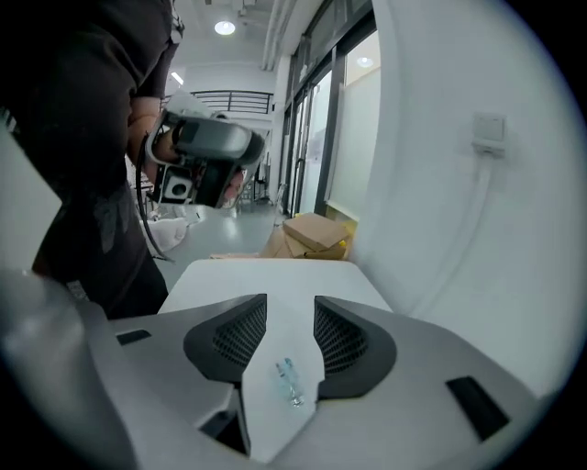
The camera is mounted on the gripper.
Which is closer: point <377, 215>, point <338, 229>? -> point <377, 215>
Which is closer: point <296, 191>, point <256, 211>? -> point <296, 191>
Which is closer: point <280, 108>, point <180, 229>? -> point <180, 229>
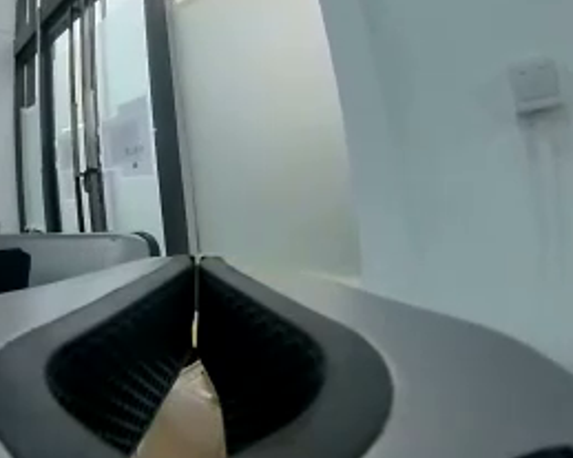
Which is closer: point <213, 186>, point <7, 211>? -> point <213, 186>
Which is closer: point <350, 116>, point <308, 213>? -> point <350, 116>
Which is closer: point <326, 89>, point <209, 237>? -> point <326, 89>
